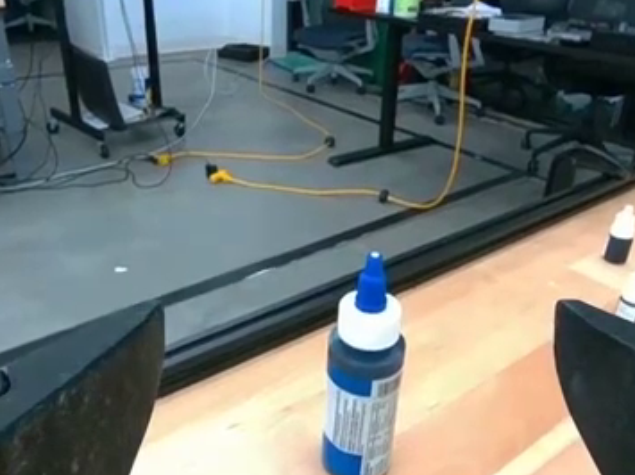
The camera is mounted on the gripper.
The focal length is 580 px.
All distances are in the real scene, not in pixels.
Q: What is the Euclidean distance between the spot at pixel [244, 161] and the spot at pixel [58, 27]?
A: 1.12 metres.
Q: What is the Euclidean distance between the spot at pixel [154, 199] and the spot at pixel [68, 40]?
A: 1.01 metres.
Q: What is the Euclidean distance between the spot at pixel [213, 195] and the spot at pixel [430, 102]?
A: 1.75 metres.
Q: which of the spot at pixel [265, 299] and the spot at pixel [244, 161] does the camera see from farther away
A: The spot at pixel [244, 161].
